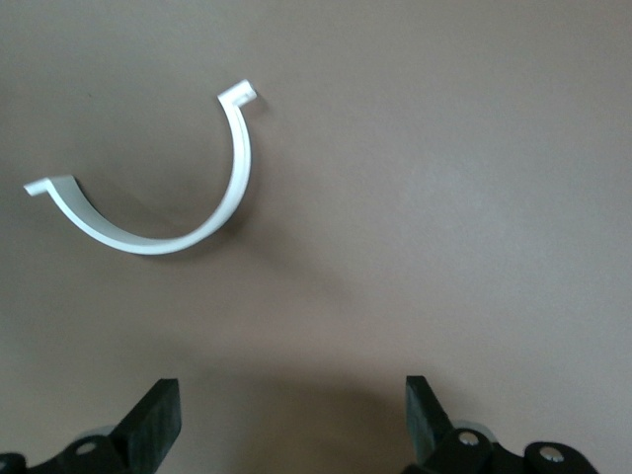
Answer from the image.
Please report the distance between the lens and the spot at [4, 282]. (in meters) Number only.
0.331
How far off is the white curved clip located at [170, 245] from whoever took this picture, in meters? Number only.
0.300
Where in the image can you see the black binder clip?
not in view
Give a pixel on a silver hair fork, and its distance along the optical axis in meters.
not in view
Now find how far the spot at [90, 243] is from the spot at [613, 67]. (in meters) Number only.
0.441
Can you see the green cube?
nope
